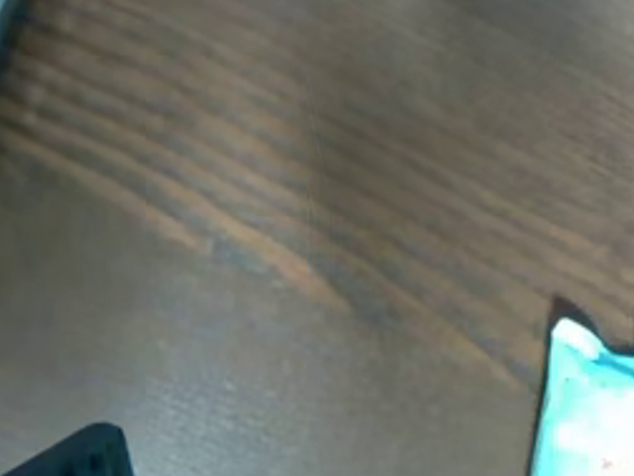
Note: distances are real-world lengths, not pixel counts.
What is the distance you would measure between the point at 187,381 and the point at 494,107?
0.550 feet

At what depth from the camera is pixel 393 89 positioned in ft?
1.136

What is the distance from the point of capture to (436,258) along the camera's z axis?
13.19 inches

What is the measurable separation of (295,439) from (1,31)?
18.7cm

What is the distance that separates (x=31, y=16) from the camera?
0.340 meters

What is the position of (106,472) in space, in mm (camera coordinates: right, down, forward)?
(-22, 25, 97)

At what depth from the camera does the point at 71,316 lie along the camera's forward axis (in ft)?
1.056

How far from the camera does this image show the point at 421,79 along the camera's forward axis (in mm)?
348

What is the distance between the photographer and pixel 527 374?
330mm

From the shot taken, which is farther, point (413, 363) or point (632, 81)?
point (632, 81)

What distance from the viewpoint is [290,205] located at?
13.17 inches

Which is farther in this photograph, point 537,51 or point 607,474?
point 537,51

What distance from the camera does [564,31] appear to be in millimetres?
358

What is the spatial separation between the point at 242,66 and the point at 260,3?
1.15 inches

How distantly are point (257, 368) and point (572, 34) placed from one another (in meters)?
0.201

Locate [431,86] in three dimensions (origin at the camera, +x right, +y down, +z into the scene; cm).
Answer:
(5.0, -6.5, 34.8)

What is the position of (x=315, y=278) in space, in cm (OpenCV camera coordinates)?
(0.1, 1.6, 33.0)

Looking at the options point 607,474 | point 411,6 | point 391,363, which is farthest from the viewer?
point 411,6

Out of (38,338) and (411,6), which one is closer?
(38,338)

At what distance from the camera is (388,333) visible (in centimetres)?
32.8

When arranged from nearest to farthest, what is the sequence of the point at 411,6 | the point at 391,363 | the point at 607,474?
1. the point at 607,474
2. the point at 391,363
3. the point at 411,6

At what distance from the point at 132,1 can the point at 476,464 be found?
231 mm
